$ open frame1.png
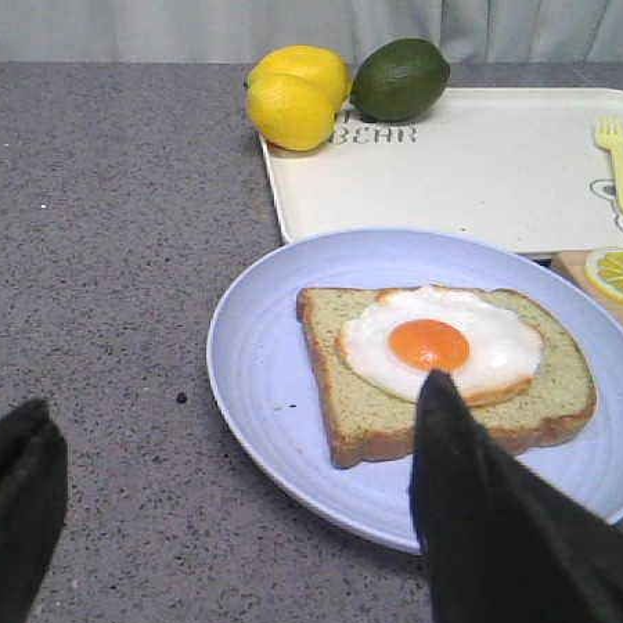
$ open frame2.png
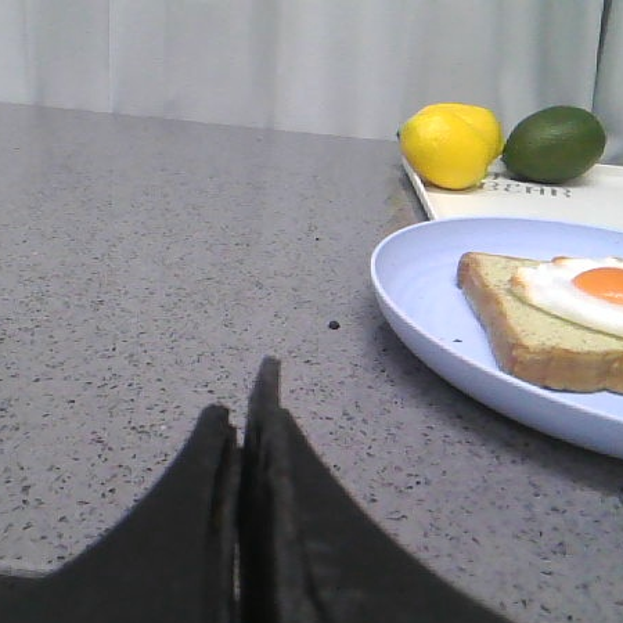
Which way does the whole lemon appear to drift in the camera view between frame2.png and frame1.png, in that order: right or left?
left

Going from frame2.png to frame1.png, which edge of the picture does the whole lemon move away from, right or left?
right

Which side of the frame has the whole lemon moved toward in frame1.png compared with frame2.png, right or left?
left

